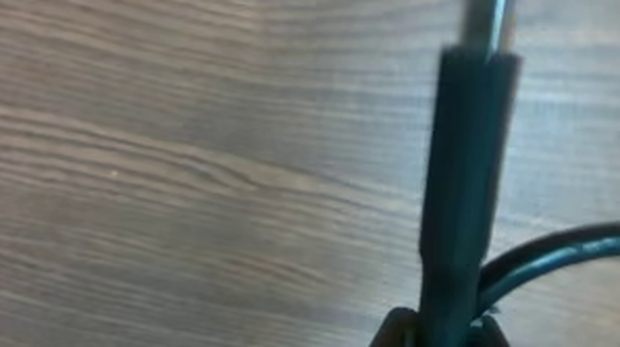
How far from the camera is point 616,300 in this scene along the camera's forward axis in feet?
1.240

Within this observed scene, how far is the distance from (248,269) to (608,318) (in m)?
0.208

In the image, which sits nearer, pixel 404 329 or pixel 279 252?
pixel 404 329

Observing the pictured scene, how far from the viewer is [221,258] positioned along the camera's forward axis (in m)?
0.390

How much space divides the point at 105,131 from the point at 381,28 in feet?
0.524

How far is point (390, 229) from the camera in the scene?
1.261 ft

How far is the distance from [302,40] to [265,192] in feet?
0.285

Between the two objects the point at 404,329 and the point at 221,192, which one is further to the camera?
the point at 221,192

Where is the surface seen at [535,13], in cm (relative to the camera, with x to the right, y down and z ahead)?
(13.2, -9.4, 37.7)

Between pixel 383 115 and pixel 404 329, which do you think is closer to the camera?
pixel 404 329

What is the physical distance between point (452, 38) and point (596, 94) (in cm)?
9.2

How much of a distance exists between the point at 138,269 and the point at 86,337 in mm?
43

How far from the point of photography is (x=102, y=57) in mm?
391

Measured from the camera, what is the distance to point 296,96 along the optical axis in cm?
38.6

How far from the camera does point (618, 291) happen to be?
1.240 feet

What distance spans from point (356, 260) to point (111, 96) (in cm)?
16.0

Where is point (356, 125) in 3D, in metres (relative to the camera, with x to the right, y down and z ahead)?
(0.027, -0.027, 0.384)

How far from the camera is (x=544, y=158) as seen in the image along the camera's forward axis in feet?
1.242

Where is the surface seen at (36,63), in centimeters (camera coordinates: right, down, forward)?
(-14.3, -6.0, 39.3)

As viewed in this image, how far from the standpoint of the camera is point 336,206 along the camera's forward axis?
1.266 ft

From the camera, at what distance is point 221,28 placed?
38.7 centimetres
